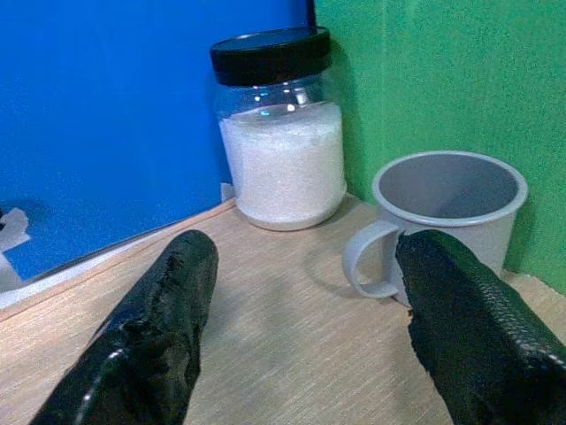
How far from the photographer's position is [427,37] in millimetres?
233

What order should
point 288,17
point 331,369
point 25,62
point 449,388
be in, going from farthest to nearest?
point 288,17, point 25,62, point 331,369, point 449,388

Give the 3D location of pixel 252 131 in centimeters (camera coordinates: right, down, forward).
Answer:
(-2.5, -6.3, 29.4)

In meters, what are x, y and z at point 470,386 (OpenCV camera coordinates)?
(0.036, 0.034, 0.068)

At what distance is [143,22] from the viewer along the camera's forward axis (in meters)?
0.289

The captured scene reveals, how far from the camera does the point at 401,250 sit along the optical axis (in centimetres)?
10.1

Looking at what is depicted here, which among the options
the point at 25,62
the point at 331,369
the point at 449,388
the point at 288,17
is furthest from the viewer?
the point at 288,17

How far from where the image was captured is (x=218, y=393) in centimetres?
21.4

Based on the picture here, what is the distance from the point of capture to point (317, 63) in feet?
0.885

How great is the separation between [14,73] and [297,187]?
0.230 m

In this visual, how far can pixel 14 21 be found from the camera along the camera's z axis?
0.826ft

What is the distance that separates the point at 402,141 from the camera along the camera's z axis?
0.290m

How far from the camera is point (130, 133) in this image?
1.054 ft

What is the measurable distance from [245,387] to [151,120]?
23.8 cm

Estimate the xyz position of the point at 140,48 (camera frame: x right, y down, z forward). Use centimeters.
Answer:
(-11.8, -13.2, 29.6)

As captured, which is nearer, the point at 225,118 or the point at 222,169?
the point at 225,118

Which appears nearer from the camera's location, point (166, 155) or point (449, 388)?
point (449, 388)

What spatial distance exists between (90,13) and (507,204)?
12.51 inches

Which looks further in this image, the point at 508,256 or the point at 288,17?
the point at 288,17

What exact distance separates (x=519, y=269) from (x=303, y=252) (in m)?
0.160

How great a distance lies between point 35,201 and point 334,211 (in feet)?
0.865

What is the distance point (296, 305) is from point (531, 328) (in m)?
0.209

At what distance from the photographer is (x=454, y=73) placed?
22.9cm
